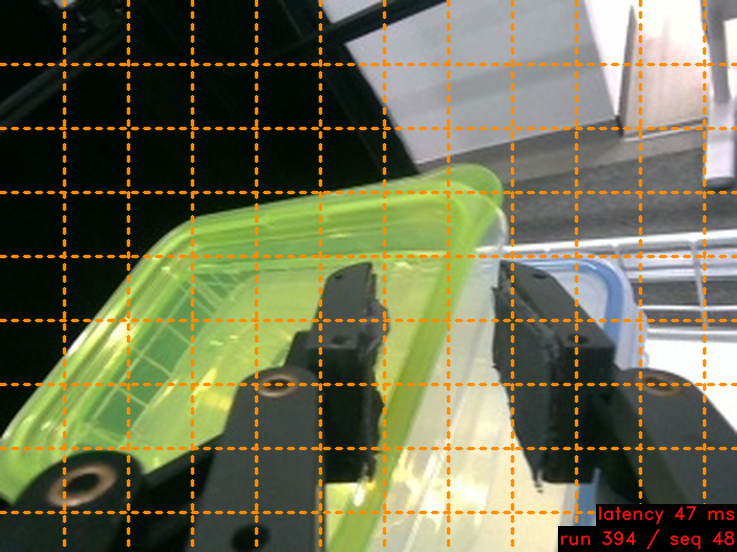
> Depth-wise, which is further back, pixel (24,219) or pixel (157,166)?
Pixel (157,166) is deeper.
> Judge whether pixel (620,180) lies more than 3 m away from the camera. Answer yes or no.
No
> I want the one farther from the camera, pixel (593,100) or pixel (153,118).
Pixel (593,100) is more distant.
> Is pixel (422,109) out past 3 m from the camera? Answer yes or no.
No
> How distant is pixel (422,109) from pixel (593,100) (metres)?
Close to 0.59 m.
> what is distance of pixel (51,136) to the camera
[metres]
1.09 m from the camera.
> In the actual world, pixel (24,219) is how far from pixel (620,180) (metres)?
About 1.50 m apart.
